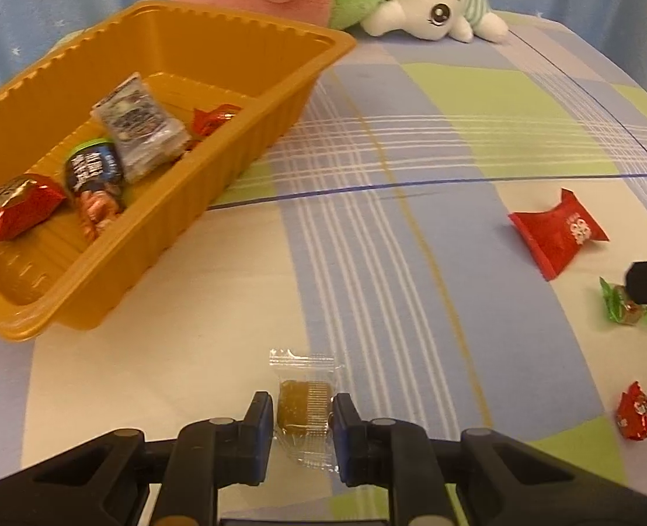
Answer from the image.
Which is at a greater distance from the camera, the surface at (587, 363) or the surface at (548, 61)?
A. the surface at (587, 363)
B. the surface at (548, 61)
B
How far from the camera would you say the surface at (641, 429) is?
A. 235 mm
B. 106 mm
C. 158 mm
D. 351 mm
C
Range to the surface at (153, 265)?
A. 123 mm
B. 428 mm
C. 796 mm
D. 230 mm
D
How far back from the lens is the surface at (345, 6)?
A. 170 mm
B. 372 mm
B
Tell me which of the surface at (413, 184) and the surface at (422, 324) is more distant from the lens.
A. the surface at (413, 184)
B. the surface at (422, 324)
A
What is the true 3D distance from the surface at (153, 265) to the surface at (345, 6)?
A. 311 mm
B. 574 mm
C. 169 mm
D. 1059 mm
A
